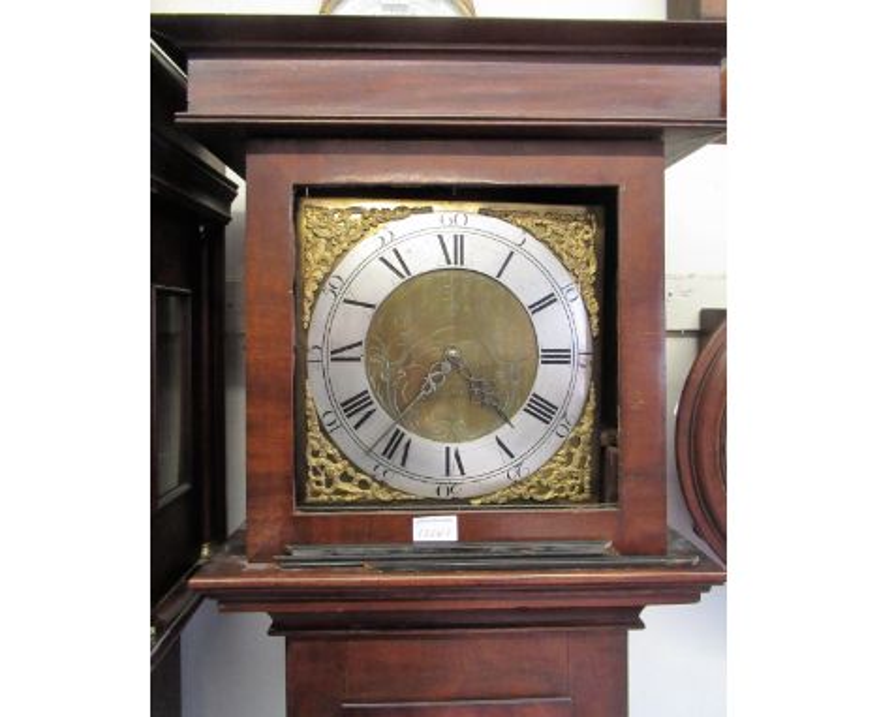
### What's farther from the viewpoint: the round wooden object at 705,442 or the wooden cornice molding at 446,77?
the round wooden object

